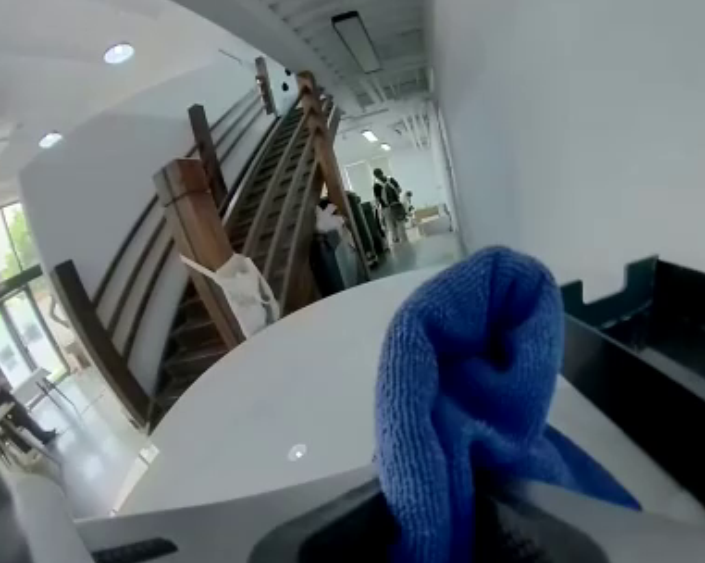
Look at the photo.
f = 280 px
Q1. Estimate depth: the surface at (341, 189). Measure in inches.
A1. Roughly 120.0 in from the viewpoint.

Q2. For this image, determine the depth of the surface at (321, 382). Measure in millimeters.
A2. Maybe 245 mm.

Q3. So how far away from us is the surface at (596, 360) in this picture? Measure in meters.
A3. It's 0.100 m away.

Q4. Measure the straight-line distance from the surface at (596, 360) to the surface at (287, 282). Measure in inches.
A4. Straight line: 77.7 in.

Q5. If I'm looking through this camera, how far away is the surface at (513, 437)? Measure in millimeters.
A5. 71 mm or so.

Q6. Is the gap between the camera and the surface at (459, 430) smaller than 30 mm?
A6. no

